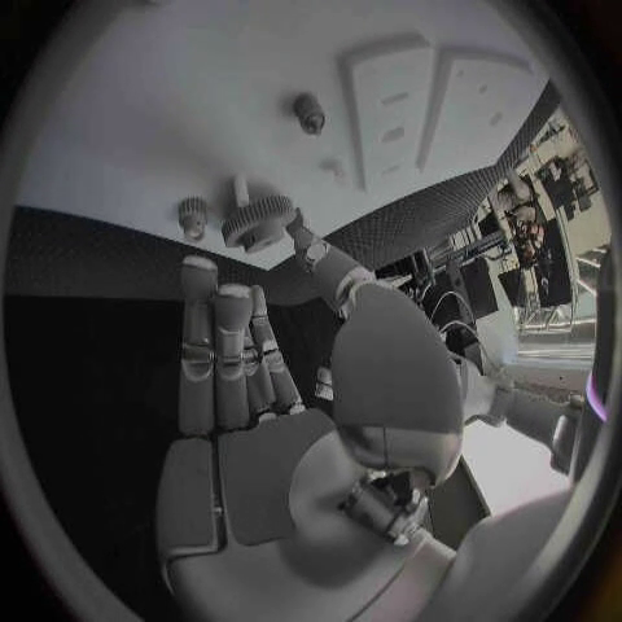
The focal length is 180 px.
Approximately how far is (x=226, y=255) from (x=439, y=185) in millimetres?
292

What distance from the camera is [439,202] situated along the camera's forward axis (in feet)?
0.736

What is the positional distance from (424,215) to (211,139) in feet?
1.111

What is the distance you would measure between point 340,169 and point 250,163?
7.0cm

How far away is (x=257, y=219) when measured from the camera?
0.106 meters

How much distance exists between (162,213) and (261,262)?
0.153 meters

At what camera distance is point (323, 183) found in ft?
0.449

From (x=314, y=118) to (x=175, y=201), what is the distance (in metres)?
0.100

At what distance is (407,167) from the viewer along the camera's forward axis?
0.135 metres

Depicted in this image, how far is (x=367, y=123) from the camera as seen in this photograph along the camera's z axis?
83mm

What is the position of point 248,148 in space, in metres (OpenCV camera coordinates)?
(-0.035, -0.079, 0.086)

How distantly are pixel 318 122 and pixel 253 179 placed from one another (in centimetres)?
6.0

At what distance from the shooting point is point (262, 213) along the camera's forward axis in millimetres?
104

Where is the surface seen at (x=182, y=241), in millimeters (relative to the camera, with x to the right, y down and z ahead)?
(-113, -50, 131)

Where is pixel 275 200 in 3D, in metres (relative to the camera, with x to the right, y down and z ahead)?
(-0.020, -0.058, 0.106)

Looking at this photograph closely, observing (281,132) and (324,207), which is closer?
(281,132)

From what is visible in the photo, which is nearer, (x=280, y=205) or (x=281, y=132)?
(x=281, y=132)

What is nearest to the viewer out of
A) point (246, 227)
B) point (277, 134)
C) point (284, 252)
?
point (277, 134)

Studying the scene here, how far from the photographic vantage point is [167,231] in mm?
111

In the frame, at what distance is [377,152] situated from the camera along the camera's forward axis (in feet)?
0.352

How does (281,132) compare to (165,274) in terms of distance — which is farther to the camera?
(165,274)

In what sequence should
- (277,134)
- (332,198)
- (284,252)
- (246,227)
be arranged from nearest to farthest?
1. (277,134)
2. (246,227)
3. (332,198)
4. (284,252)

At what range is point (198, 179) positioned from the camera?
0.291 ft
